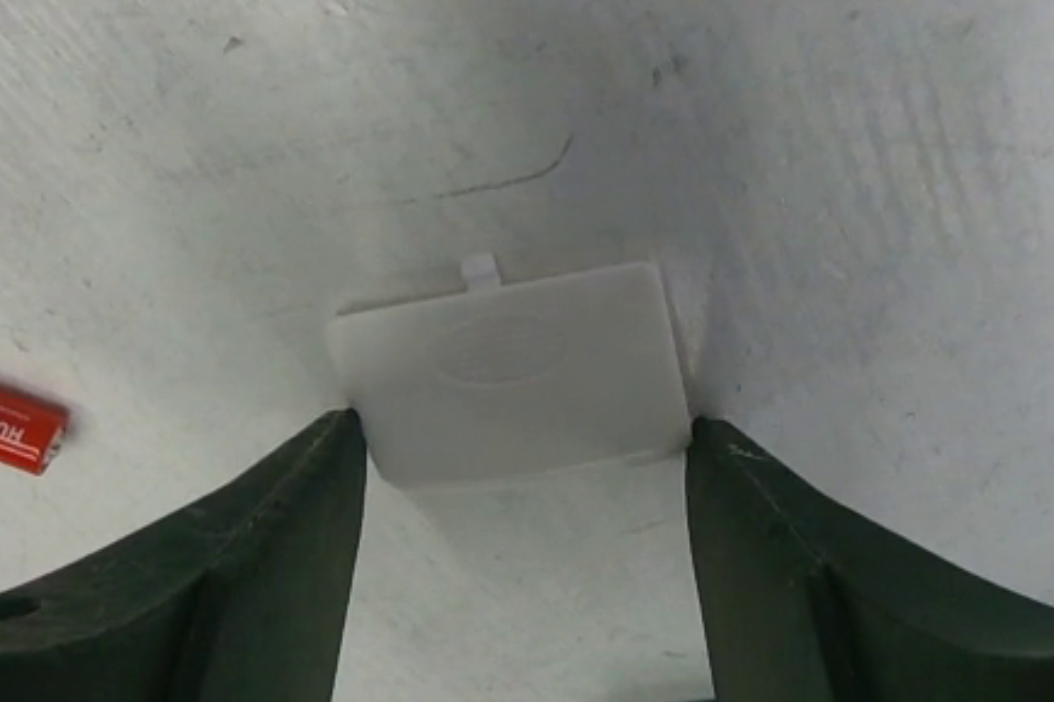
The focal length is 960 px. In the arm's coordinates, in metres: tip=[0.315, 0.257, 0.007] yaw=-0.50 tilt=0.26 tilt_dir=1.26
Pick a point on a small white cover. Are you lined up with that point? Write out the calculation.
Small white cover: at (489, 382)
Where the gripper would land: (522, 437)
Offset right in the picture ≈ -0.004 m
Offset up in the picture ≈ 0.012 m
Picture right, in the arm's axes = (cos(yaw), sin(yaw)) = (cos(-0.50), sin(-0.50)) = (0.878, -0.479)
Picture up, in the arm's axes = (-sin(yaw), cos(yaw)) = (0.479, 0.878)
Move = offset right × picture right + offset up × picture up = -0.004 × (0.878, -0.479) + 0.012 × (0.479, 0.878) = (0.002, 0.012) m
New position = tip + move = (0.315, 0.257) + (0.002, 0.012) = (0.317, 0.269) m
Distance to move = √(0.002² + 0.012²) = 0.012 m
Lined up (within 0.02 m)? 0.012 < 0.02, so yes
